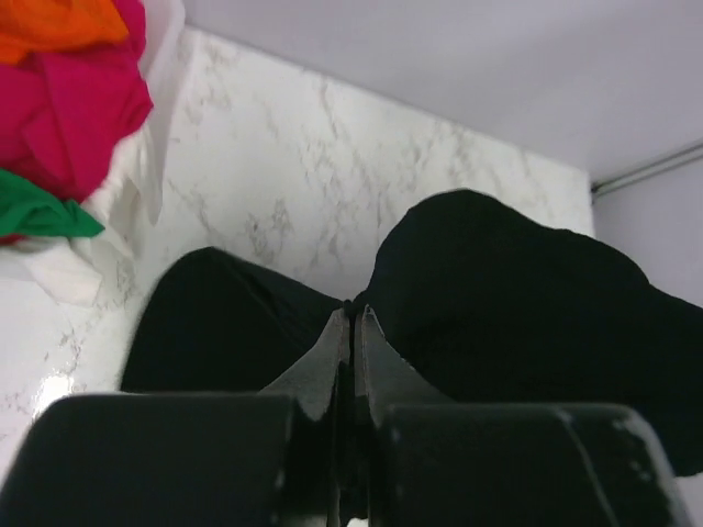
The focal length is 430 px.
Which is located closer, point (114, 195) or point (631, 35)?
point (114, 195)

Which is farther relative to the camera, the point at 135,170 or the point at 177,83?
the point at 177,83

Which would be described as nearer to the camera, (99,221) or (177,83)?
(99,221)

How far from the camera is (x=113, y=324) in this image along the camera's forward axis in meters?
0.464

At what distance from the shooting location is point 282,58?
0.631 metres

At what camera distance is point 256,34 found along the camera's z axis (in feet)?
1.936

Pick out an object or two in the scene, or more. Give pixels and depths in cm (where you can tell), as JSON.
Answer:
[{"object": "white basket", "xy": [157, 132]}, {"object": "pink-red tee", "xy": [76, 99], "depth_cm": 36.0}]

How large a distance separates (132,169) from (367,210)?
331 millimetres

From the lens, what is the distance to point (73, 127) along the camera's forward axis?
360mm

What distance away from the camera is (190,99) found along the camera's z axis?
0.556 meters

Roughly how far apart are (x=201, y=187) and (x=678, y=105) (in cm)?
75.7

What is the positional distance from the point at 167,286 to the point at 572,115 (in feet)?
2.278

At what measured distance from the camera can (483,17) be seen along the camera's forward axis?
0.546m

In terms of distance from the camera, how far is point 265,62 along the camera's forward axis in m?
0.618

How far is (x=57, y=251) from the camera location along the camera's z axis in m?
0.342

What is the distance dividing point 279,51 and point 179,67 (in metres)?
0.143

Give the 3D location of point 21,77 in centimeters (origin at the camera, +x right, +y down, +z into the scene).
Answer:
(-27.2, -15.2, 34.4)

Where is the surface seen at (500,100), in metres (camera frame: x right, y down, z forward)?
(0.235, -0.272, 0.705)
